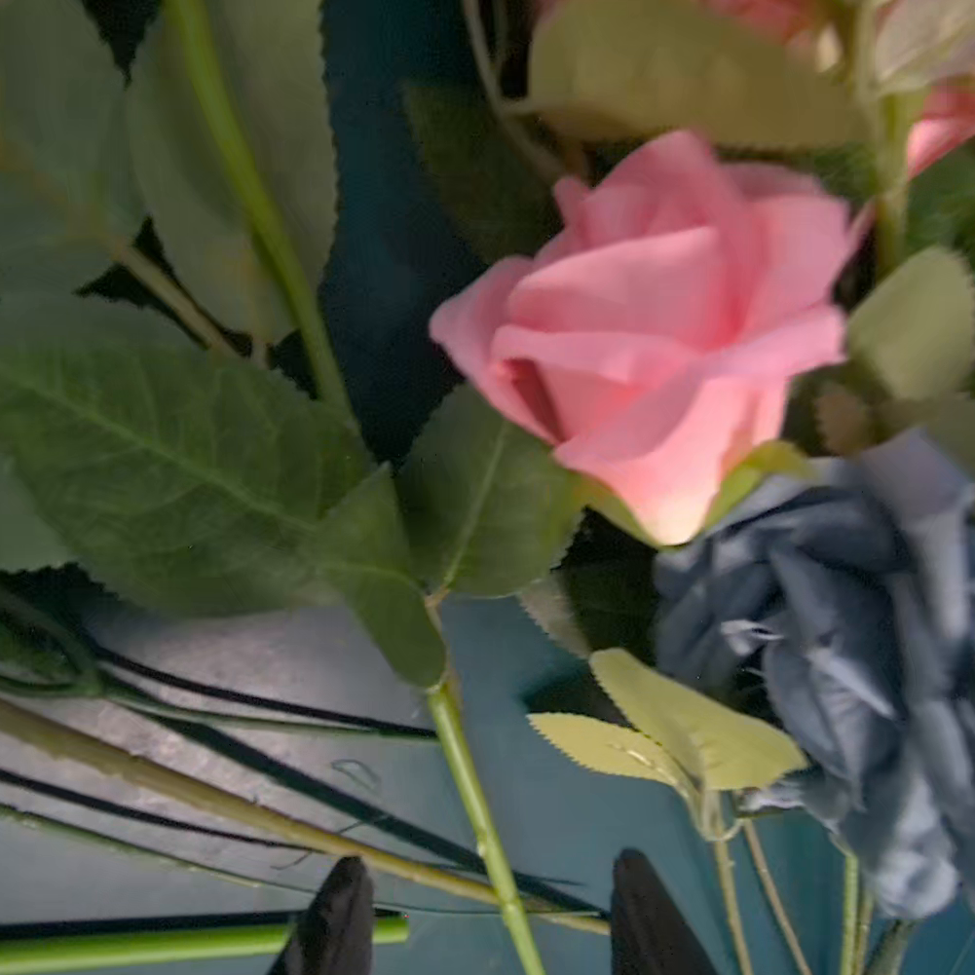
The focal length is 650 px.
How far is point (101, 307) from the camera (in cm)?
9.5
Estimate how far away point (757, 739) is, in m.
0.12
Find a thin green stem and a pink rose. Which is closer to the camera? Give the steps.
Thin green stem: at (473, 810), depth ≈ 14.7 cm
Pink rose: at (652, 334), depth ≈ 8.5 cm
Depths: 8.5 < 14.7
Answer: pink rose
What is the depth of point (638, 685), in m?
0.12
